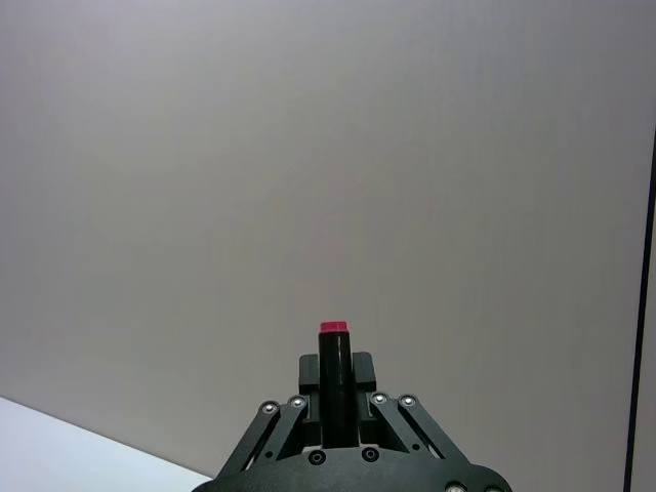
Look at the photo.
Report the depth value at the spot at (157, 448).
49.9 cm
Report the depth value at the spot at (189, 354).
47.9 cm
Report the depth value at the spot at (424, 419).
12.6 cm
